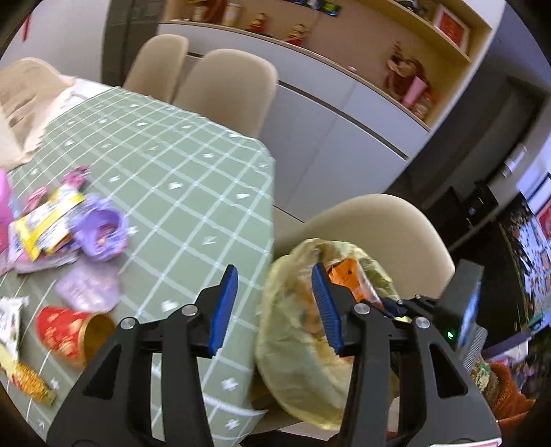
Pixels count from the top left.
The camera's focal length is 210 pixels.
**Question:** Find which of the point at (412,240) and the point at (372,316) lies farther from the camera.
**Answer:** The point at (412,240).

**Question:** From this vantage point, how far off is the point at (129,113)?
**Answer:** Approx. 36.5 centimeters.

**Question:** Give me the depth of the point at (238,317).
**Answer:** Approx. 22.0 centimeters.

**Question:** From the camera, how far is the point at (400,223)?
**Answer:** Approx. 31.4 centimeters.

**Question:** Now determine: the point at (200,181) or the point at (431,336), which is farther from the camera?
**Answer:** The point at (200,181).

**Question:** Length of the straight line joining the point at (400,223) and the point at (238,317)?
**Answer:** Approx. 29.2 centimeters.

